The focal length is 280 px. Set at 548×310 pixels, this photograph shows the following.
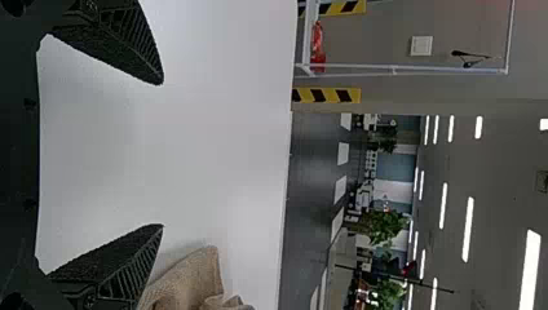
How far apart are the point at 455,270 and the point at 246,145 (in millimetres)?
7416

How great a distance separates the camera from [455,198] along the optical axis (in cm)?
672.6

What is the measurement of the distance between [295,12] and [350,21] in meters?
1.704

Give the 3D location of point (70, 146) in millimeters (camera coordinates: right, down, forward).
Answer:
(-131, -5, 178)

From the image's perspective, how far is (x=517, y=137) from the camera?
386.4 centimetres

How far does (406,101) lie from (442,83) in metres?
0.235

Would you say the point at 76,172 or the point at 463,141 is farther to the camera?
the point at 463,141

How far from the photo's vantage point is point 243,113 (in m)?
0.387

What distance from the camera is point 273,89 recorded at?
475mm

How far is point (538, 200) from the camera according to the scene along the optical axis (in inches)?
126.57

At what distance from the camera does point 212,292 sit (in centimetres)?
34.6

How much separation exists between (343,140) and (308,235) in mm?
3371

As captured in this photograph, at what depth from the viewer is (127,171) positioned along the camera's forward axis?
220 millimetres

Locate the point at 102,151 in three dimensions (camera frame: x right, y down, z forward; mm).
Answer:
(-123, -2, 199)

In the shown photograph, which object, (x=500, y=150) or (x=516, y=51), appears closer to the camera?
(x=516, y=51)

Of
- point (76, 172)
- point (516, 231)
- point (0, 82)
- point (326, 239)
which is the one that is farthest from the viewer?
point (326, 239)

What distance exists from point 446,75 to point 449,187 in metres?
6.850

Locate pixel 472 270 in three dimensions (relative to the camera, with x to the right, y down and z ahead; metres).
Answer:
(3.656, 2.157, 5.109)

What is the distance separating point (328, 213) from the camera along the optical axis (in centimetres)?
593.0

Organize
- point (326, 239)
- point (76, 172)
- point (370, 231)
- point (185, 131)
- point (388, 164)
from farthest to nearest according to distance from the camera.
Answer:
point (388, 164), point (370, 231), point (326, 239), point (185, 131), point (76, 172)

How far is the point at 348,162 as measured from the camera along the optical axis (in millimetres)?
8325

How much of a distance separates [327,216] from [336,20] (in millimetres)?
4476

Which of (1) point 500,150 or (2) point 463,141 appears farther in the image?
(2) point 463,141
